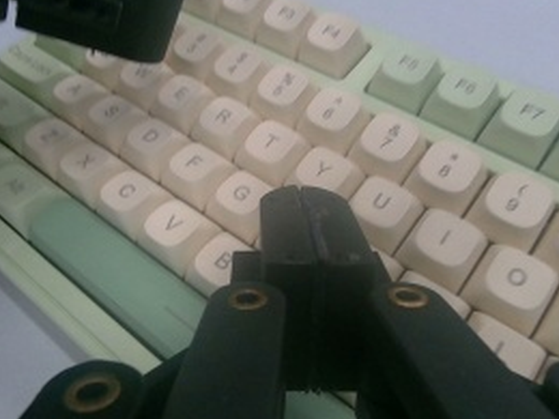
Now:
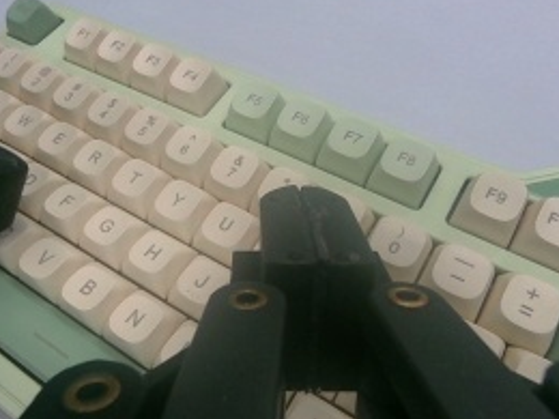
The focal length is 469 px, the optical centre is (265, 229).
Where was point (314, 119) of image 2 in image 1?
[483, 88]
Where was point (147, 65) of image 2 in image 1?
[280, 18]
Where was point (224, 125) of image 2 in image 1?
[366, 91]
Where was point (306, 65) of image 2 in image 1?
[433, 34]
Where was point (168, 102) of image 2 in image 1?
[300, 61]
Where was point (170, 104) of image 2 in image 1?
[303, 63]
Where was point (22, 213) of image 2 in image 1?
[140, 172]
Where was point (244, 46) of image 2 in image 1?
[362, 10]
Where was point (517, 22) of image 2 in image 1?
out of view
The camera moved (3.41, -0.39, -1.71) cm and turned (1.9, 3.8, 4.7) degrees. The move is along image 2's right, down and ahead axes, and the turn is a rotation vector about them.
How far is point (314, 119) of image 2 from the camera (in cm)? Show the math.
In image 1: (483, 88)
Lens distortion: small
Corrected for the turn = (483, 88) rotated by (-1.9, -3.8, -4.7) degrees = (433, 93)
Parallax in x = 433 - 314 = 119 px
Pixels from centre = 433 - 265 = 168 px
Depth = (focal length * move right - pixels from centre * move ahead) / parallax = (469 * 3.41 - 168 * (-1.71)) / 119 = (1599.29 - (-287.28)) / 119 = 1886.57 / 119 = 15.9 cm
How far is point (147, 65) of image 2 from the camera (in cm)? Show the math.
In image 1: (280, 18)
Lens distortion: small
Corrected for the turn = (280, 18) rotated by (-1.9, -3.8, -4.7) degrees = (232, 37)
Parallax in x = 232 - 147 = 85 px
Pixels from centre = 232 - 265 = -33 px
Depth = (focal length * move right - pixels from centre * move ahead) / parallax = (469 * 3.41 - (-33) * (-1.71)) / 85 = (1599.29 - 56.43) / 85 = 1542.86 / 85 = 18.2 cm
